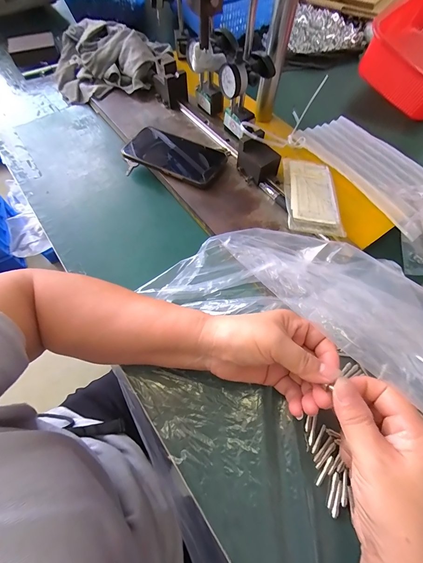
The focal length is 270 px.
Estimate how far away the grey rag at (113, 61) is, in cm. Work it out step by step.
Edge pixels: (58, 60), (171, 59)
Real size ~ 22.4 cm
Size in the image = sqrt((171 - 58)**2 + (60 - 59)**2) = 113 px
Depth = focal length * real size / size in the image = 270 * 22.4 / 113 = 53.5 cm
